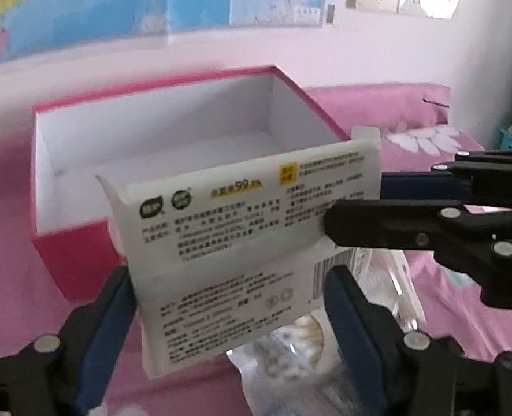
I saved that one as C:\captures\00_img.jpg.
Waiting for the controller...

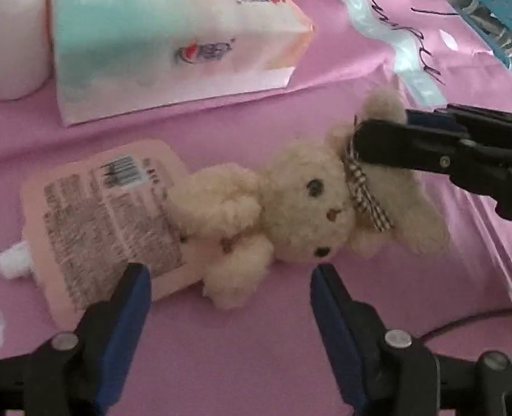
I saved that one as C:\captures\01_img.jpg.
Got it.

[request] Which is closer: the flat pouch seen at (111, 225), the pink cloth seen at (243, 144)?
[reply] The flat pouch.
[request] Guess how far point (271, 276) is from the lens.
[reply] 155mm.
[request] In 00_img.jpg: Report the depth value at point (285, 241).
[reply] 135mm.
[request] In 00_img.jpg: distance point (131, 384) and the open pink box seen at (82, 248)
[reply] 112mm.
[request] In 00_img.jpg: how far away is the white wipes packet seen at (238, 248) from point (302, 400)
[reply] 162mm.
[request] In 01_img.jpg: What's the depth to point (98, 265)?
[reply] 125mm.
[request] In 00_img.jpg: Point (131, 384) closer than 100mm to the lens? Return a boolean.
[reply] False
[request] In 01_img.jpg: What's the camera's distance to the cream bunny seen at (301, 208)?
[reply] 132mm.
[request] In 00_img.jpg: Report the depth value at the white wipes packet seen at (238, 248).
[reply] 125mm.
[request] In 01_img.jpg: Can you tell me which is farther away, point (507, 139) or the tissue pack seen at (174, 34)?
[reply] Point (507, 139).
